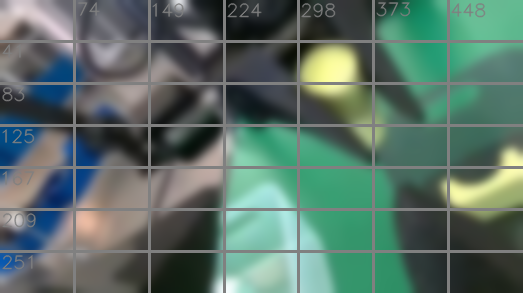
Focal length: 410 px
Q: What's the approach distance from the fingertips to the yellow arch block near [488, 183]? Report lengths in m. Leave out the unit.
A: 0.168
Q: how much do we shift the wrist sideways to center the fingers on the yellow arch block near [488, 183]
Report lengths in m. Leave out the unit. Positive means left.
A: -0.151
